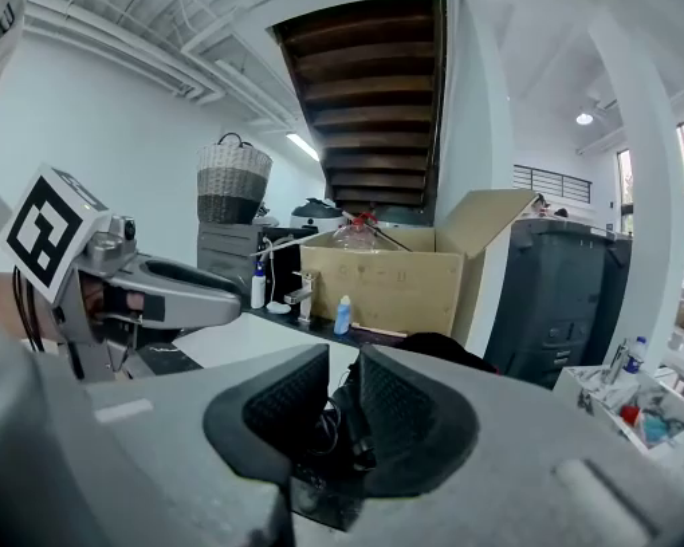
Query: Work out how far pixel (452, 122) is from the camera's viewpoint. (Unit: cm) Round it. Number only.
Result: 133
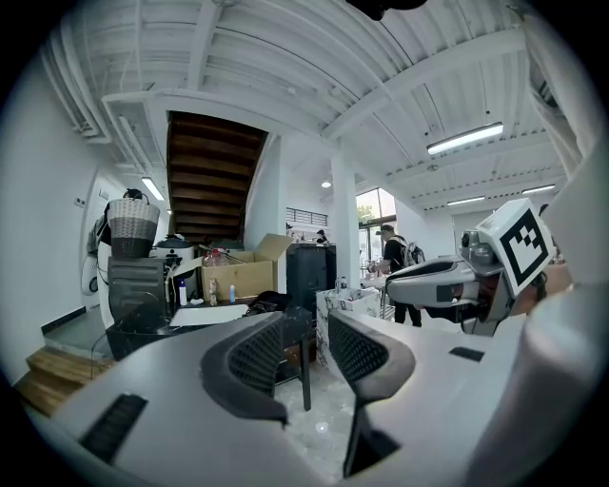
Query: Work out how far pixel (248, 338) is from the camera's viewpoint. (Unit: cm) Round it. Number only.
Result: 7
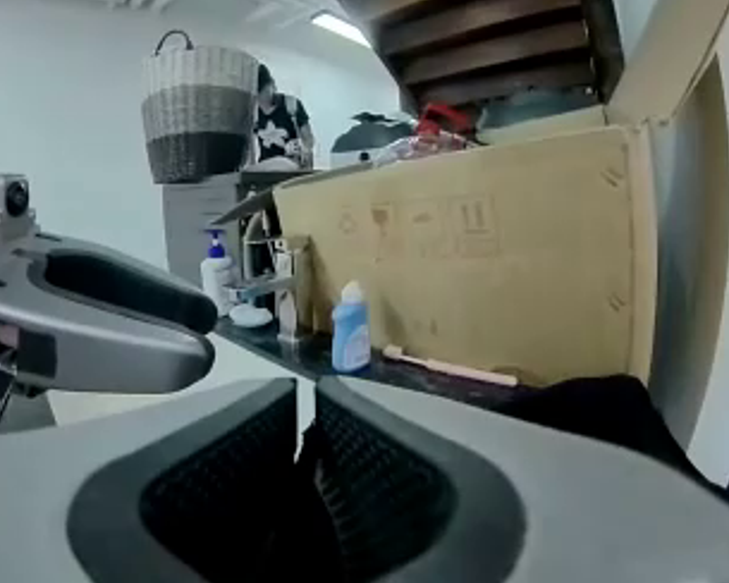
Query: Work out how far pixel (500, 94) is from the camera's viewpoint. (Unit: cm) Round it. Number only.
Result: 198
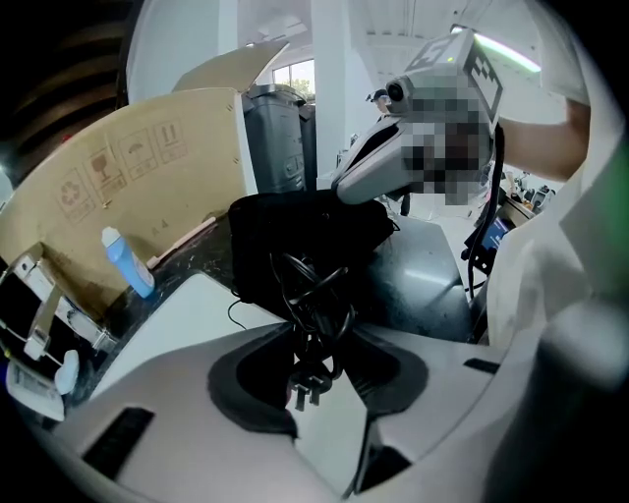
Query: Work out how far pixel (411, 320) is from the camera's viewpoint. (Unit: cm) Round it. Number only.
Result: 13
